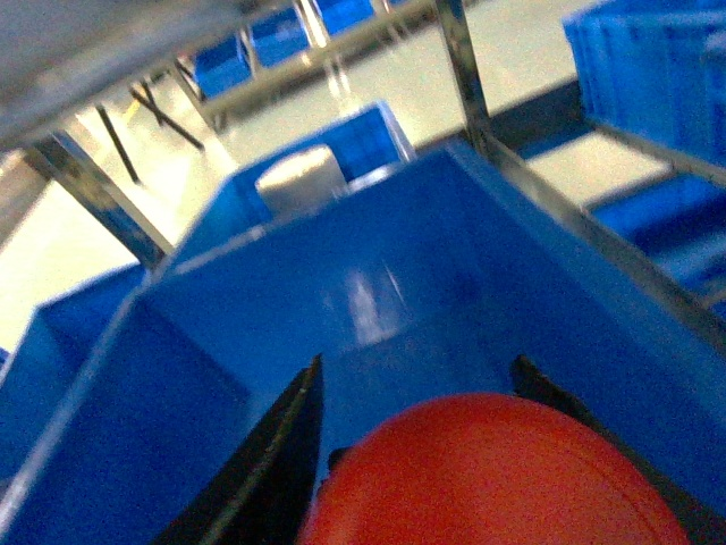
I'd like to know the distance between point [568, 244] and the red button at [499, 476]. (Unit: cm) Straight-line distance, point [568, 244] to the red button at [499, 476]: 20.2 centimeters.
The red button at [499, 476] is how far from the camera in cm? The camera sees the red button at [499, 476] at a depth of 6.0 centimeters.
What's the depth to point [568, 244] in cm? In this image, the depth of point [568, 244] is roughly 23.8 centimeters.
